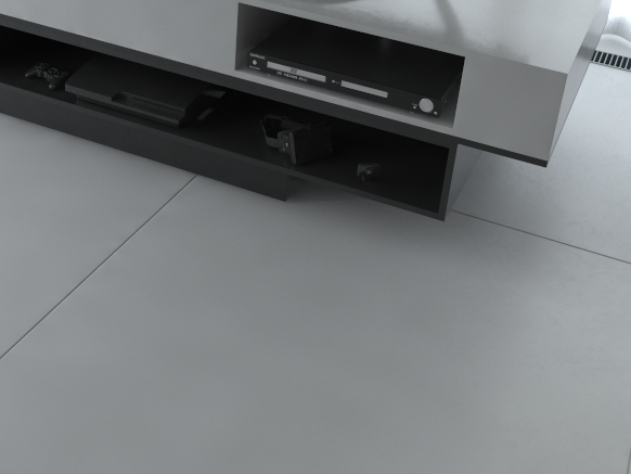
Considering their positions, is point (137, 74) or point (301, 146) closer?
point (301, 146)

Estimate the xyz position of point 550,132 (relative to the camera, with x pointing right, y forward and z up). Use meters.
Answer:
(0.45, 1.82, 0.20)

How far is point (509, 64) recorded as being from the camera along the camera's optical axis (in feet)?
5.83

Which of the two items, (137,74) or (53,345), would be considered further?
(137,74)

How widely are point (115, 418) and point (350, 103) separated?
76 centimetres

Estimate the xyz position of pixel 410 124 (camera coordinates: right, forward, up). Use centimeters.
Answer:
(19, 192, 23)

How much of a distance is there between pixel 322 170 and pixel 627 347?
0.71m

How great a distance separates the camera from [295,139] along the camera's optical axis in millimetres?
2089

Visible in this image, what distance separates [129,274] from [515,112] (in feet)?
2.73

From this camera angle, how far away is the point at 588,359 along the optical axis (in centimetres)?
188

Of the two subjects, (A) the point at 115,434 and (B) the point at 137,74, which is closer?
(A) the point at 115,434

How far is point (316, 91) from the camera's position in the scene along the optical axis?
1.97 metres

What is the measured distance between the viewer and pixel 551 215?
2.29 m

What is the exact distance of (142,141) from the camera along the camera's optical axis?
230 centimetres

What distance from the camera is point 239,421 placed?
1.67 m

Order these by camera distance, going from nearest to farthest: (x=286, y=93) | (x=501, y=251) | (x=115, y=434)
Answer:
(x=115, y=434), (x=286, y=93), (x=501, y=251)

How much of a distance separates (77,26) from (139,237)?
0.51 m

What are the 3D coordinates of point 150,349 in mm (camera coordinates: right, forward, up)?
(-302, 1792, -203)

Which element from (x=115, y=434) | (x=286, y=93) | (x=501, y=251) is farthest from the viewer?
(x=501, y=251)

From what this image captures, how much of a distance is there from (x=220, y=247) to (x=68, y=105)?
0.55m

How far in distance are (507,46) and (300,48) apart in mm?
451

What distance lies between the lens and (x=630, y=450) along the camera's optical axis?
170cm

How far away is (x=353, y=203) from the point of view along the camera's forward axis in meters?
2.25
